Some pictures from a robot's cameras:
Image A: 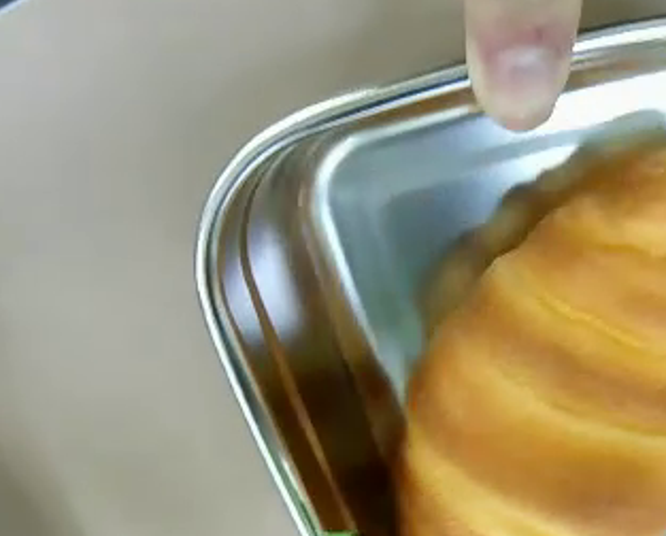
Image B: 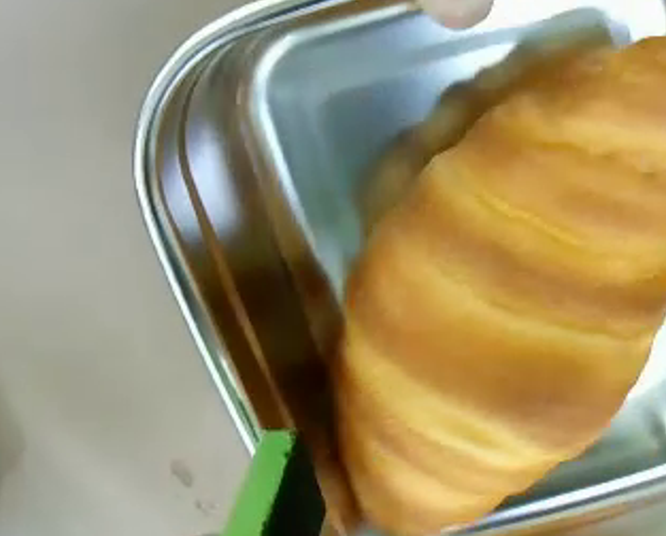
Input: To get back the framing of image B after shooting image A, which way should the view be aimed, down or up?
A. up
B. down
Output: B
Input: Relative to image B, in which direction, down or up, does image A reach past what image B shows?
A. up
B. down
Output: A
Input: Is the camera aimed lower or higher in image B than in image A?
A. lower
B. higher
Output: A
